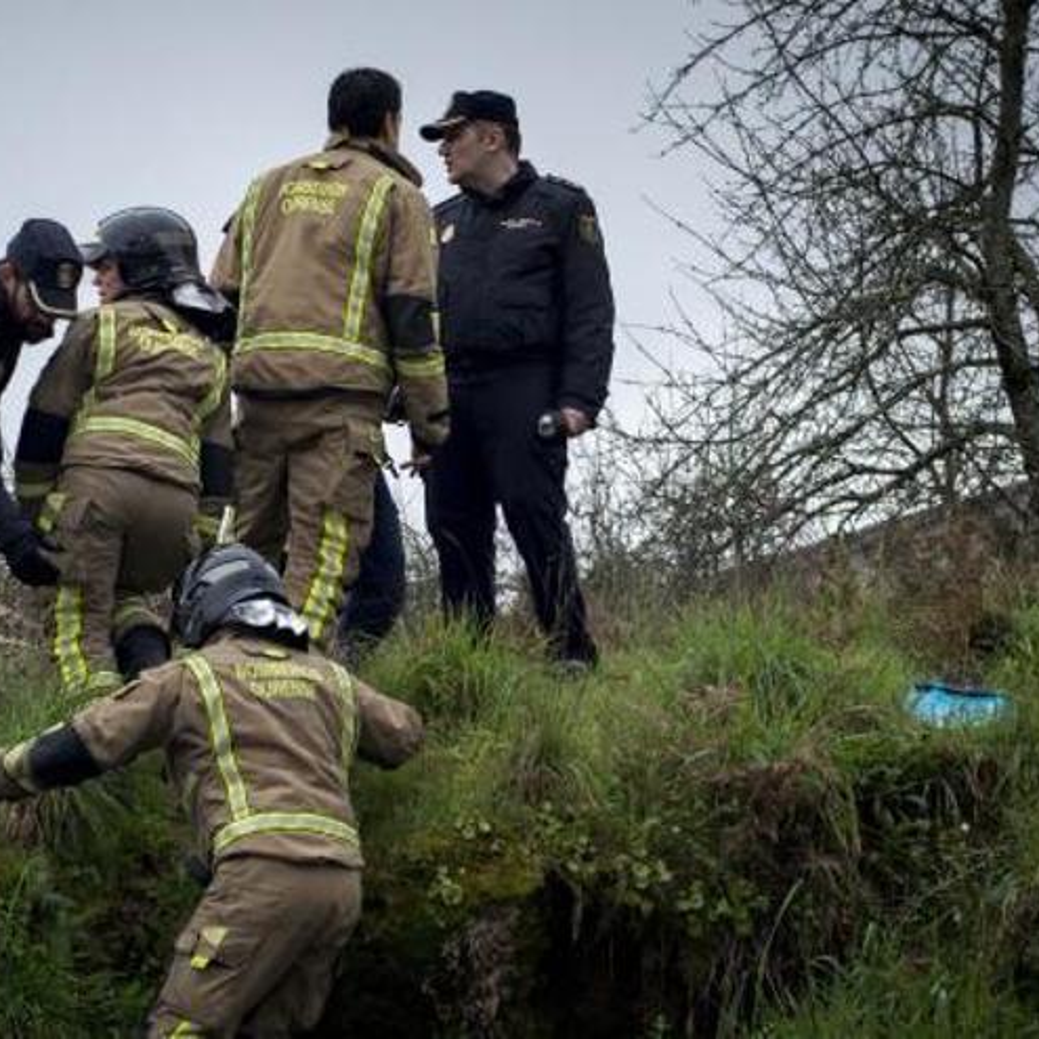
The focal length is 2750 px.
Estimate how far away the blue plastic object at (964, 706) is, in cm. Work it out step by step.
Edge pixels: (907, 696), (1006, 712)
Physical size: about 36.7 cm
Size in the image = sqrt((1006 - 907)^2 + (712 - 696)^2) = 100 px
Distance from the camera = focal length * physical size / size in the image = 2750 * 36.7 / 100 = 1009.3 cm
